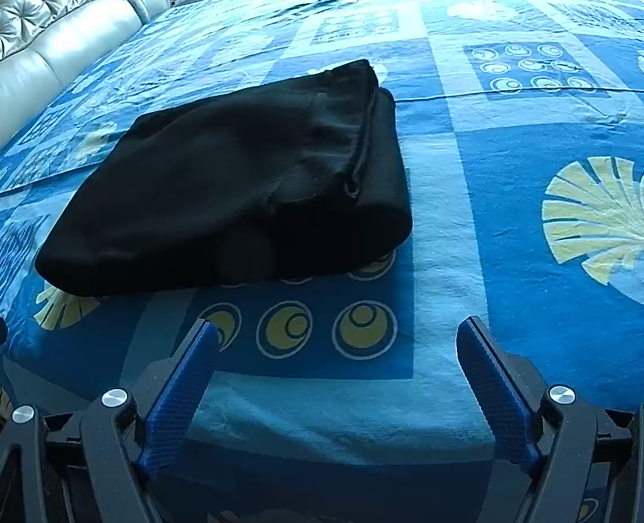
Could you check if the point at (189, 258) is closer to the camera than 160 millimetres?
no
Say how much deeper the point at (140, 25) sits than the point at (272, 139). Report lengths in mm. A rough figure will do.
998
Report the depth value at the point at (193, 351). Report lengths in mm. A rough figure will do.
101
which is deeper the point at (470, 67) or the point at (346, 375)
point at (470, 67)
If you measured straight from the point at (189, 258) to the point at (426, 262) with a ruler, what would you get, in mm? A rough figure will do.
143
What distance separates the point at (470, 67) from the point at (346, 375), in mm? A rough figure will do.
353
